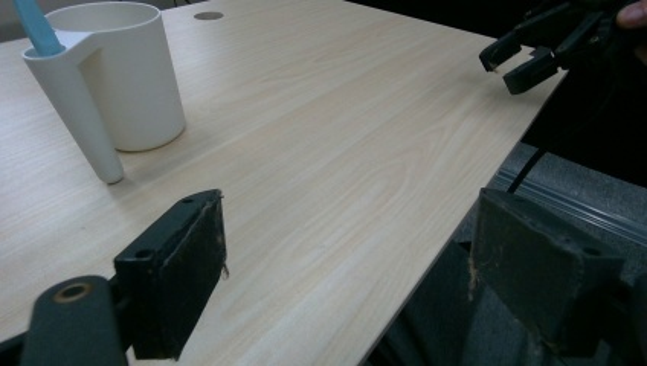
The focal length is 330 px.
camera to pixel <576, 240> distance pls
66 mm
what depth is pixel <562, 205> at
1143 mm
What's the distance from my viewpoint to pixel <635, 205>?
1153 mm
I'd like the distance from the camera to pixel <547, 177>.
1241 mm
